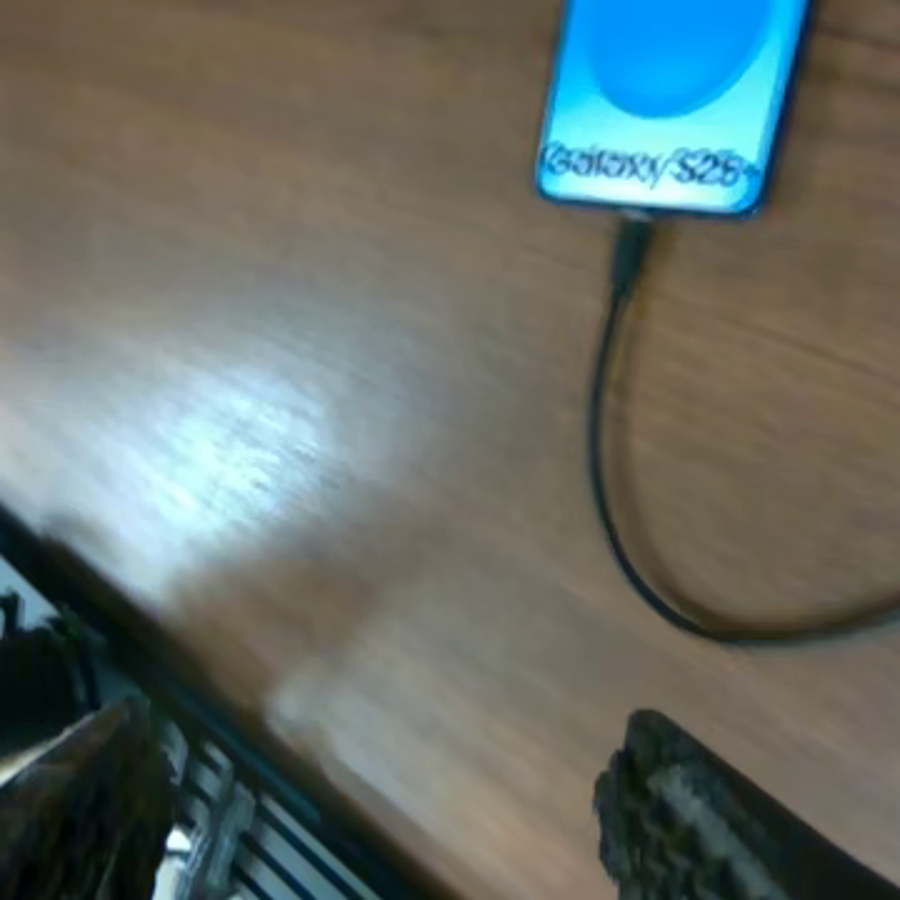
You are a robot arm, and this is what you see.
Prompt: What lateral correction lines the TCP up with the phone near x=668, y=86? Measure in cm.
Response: right by 8.3 centimetres

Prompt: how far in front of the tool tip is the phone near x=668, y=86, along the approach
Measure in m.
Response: 0.198 metres

